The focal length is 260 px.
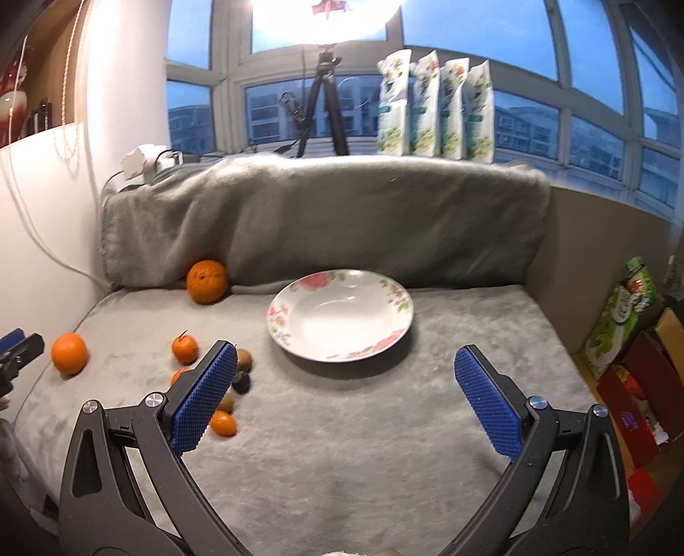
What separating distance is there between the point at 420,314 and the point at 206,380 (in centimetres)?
30.9

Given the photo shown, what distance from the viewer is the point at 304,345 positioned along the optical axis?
0.967 feet

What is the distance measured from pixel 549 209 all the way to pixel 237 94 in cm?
117.8

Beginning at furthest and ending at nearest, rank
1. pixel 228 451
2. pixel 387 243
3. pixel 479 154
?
pixel 479 154 > pixel 387 243 > pixel 228 451

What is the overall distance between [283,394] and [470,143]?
0.555 m

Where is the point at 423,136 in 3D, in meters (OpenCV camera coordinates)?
(0.158, -0.265, 0.457)

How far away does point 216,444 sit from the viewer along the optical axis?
0.610 ft

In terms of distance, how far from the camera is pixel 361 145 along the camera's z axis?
38.31 inches

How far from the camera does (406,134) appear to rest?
453mm

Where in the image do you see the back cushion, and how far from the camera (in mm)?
(342, 214), 353 mm

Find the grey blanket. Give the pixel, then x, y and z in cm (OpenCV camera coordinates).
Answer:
(363, 449), at (1.7, 15.5, 18.8)

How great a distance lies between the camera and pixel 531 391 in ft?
0.690

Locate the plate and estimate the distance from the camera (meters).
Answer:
[342, 314], 0.352 meters

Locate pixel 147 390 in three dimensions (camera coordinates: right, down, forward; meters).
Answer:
(-0.240, 0.147, 0.229)

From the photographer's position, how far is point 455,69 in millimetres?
381

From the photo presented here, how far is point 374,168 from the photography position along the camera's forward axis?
32.6cm

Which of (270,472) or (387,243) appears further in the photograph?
(387,243)

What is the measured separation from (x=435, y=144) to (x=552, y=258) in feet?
1.028

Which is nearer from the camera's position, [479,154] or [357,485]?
[357,485]

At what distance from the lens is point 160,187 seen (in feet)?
1.086

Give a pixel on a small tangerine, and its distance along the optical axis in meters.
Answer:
(185, 347), 0.270 meters
